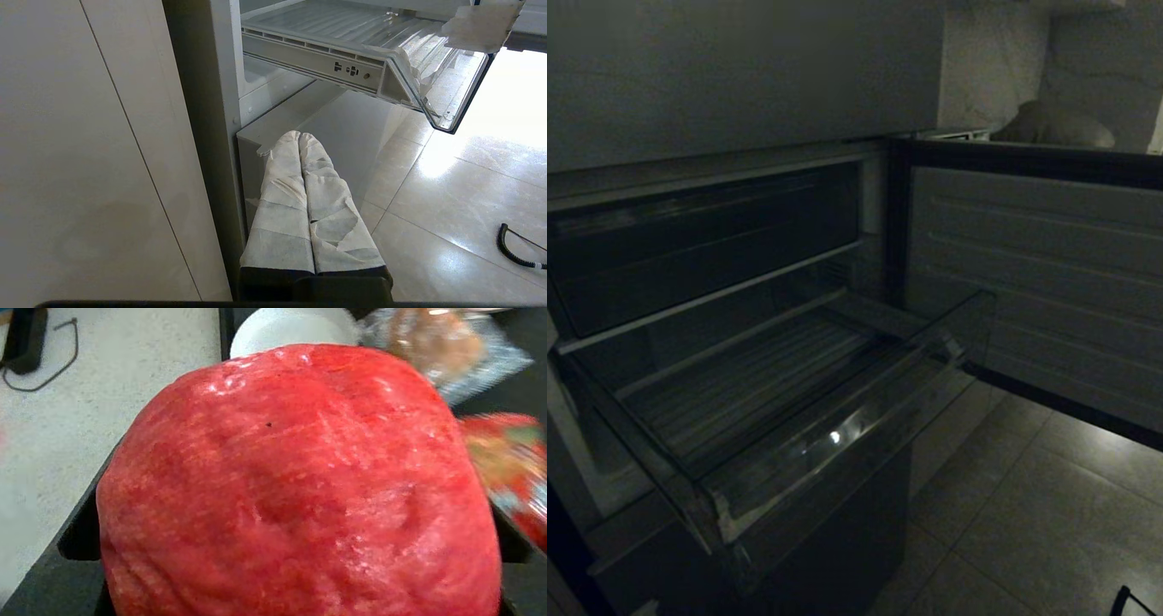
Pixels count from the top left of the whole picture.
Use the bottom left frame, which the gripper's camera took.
closer: the white cup at pixel x=293, y=323 or the wrapped snack at pixel x=433, y=339 ... wrapped snack
3D dist the pale counter at pixel x=120, y=357 to the white cup at pixel x=293, y=323 (centimeters) ... 18
point-to-point distance the wrapped snack at pixel x=433, y=339–the surface at x=278, y=316 (centimeters) ... 14
measured depth of the pale counter at pixel x=120, y=357 (centimeters) ... 40
closest between the surface at x=278, y=316 and the surface at x=17, y=319 ... surface at x=278, y=316
range delta the surface at x=24, y=434 minus the surface at x=541, y=356 (centimeters) ... 7
Euclidean distance the surface at x=24, y=434 to the surface at x=62, y=401 (centimeters) ... 5
farther from camera (the surface at x=5, y=316 vs the surface at x=62, y=401) ... surface at x=5, y=316
